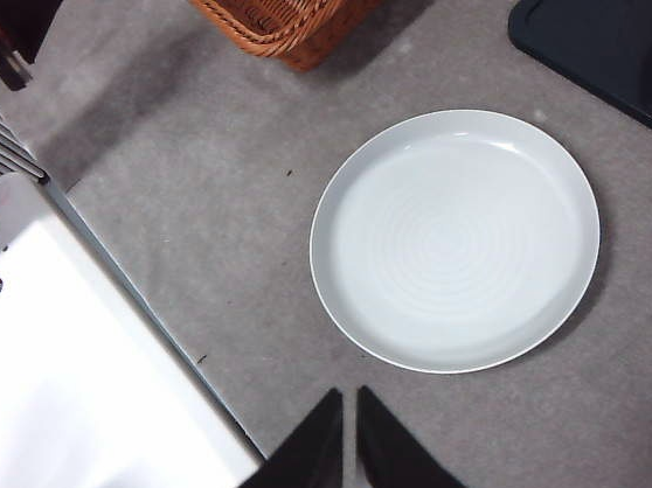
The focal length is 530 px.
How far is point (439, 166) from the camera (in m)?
0.38
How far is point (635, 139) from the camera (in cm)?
34.4
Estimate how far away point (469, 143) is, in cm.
37.2
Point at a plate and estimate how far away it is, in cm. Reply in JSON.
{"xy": [455, 239], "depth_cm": 35.5}
